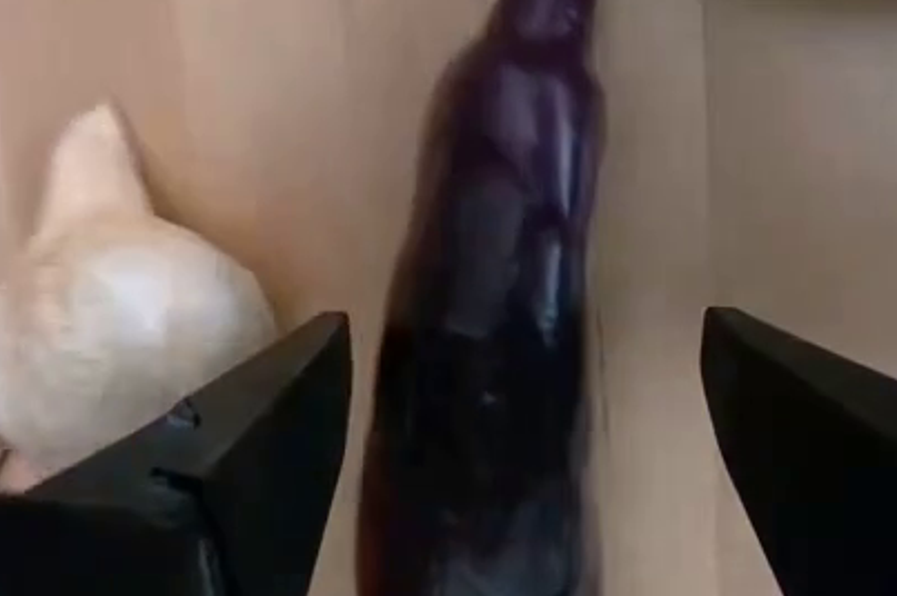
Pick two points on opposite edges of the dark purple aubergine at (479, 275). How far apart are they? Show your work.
Actual span ≈ 2.8 cm
Edges: (395, 274), (586, 277)
Span in pixels = sqrt((586 - 395)^2 + (277 - 274)^2) = 191 px
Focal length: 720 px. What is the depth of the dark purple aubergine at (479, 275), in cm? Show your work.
Depth = focal length * actual span / span in pixels = 720 * 2.8 / 191 = 10.6 cm
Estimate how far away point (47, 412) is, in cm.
10.3
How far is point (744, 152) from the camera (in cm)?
11.2
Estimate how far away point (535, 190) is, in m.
0.098
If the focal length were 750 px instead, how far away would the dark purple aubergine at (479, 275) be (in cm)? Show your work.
Depth = focal length * actual span / span in pixels = 750 * 2.8 / 191 = 11.0 cm
